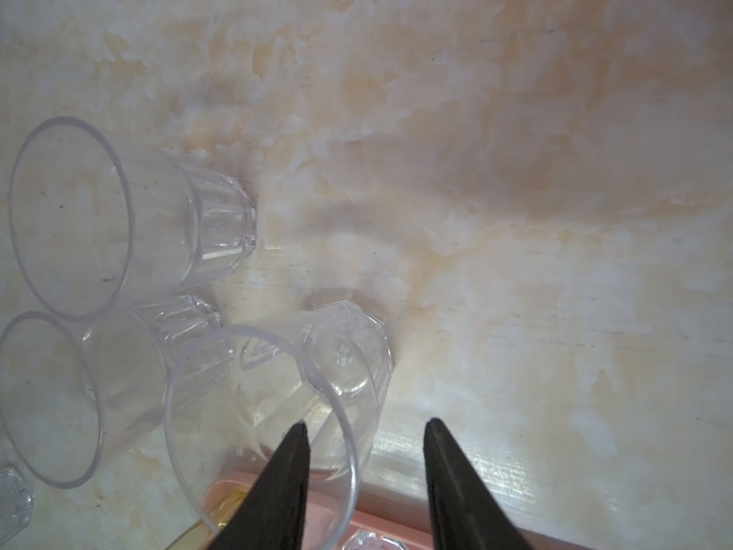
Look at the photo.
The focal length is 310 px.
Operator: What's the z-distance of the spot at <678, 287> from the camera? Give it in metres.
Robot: 0.141 metres
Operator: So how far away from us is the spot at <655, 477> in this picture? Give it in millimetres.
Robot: 153 millimetres
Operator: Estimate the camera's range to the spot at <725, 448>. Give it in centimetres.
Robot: 14.3 centimetres
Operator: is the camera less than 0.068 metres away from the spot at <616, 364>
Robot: no
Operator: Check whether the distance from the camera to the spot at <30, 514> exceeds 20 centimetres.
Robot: yes
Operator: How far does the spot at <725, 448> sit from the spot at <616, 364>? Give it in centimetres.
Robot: 5.3 centimetres
